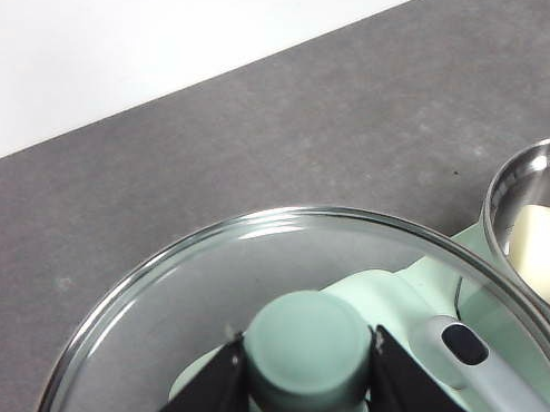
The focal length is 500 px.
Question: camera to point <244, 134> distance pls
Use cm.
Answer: 55

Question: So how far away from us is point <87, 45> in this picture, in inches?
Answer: 21

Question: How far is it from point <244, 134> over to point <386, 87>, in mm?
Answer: 175

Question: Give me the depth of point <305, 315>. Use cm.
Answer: 11

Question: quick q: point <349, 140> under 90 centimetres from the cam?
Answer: yep

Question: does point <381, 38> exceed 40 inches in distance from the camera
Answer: nope

